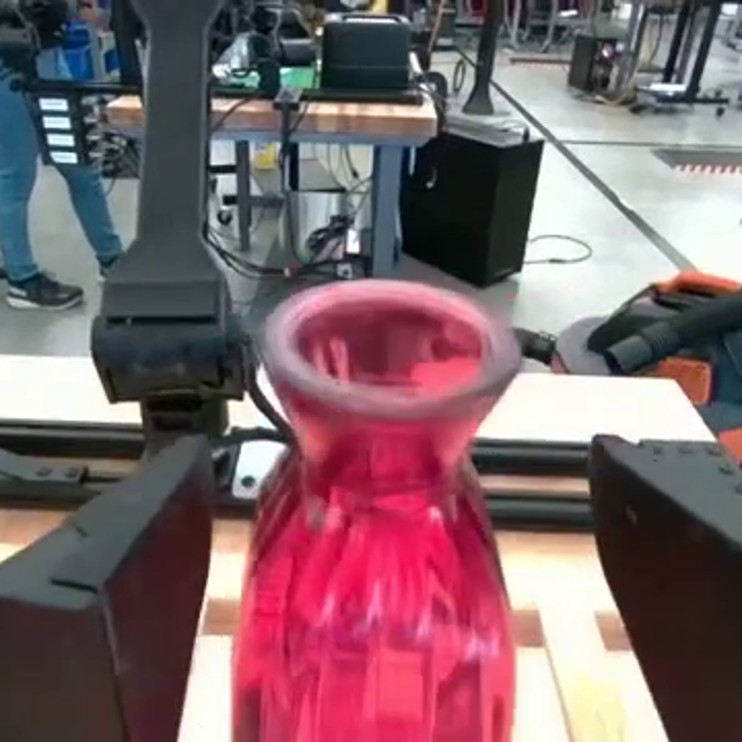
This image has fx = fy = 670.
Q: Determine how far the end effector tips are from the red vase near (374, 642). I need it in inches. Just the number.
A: 1.0
